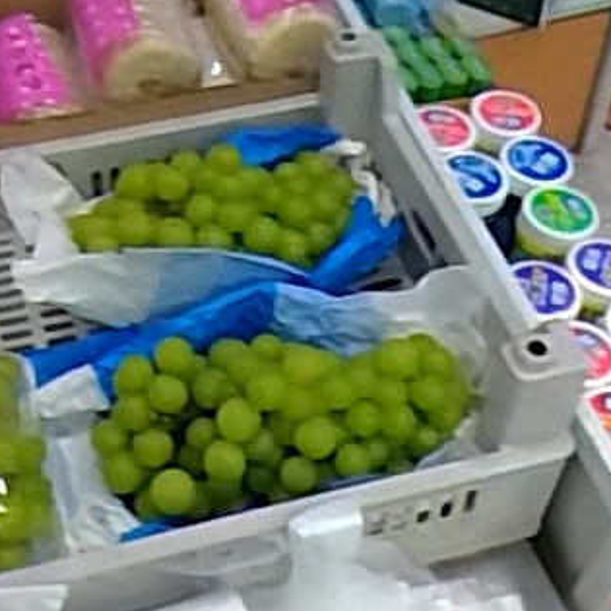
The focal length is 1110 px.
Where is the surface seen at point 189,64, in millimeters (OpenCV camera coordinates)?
(-91, -187, 863)

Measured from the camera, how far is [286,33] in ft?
2.88

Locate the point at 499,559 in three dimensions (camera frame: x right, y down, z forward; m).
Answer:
(0.126, 0.165, 0.725)

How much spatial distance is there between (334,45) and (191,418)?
1.062ft

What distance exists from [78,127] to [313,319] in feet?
0.81

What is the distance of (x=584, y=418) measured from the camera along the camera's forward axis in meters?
0.66

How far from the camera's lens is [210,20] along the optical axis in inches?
37.09

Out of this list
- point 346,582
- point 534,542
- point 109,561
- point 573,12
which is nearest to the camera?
point 109,561

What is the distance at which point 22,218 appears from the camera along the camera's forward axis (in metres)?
0.79

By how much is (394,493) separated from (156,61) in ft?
1.34

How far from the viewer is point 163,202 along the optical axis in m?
0.79

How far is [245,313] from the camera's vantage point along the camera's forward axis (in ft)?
2.45

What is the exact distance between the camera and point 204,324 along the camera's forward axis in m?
0.73

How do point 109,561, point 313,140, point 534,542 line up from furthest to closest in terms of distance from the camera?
point 313,140, point 534,542, point 109,561

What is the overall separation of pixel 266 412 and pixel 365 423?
6.1cm

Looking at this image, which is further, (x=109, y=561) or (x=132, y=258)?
(x=132, y=258)

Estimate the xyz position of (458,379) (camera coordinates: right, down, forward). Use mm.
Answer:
(96, 46, 699)

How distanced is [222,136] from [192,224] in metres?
0.11

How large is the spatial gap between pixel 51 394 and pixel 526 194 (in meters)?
0.38

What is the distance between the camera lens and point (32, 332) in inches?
32.40

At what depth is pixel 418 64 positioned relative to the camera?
0.96m

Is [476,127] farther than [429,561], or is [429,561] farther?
[476,127]

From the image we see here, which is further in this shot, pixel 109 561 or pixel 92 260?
pixel 92 260
